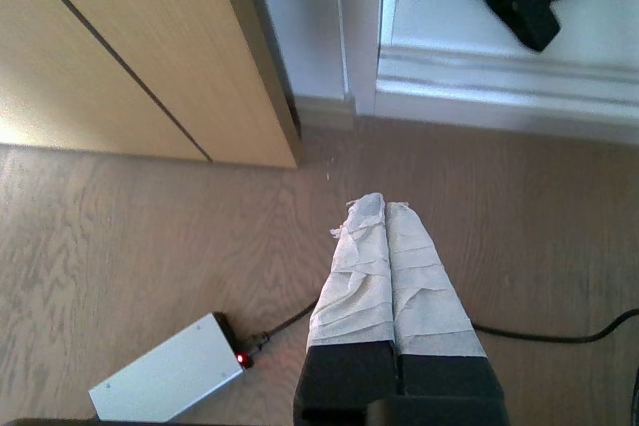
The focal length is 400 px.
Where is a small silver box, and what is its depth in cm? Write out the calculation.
Position in the image: (188, 366)
Edge pixels: (147, 353), (183, 410)
Apparent size = √((183 − 147)² + (410 − 353)²) = 67 px
Actual size ≈ 9.6 cm
Depth = focal length × actual size / apparent size = 400 × 9.6 / 67 = 57.3 cm
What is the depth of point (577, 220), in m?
0.66
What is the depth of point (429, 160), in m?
0.69
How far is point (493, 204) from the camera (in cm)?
66.4
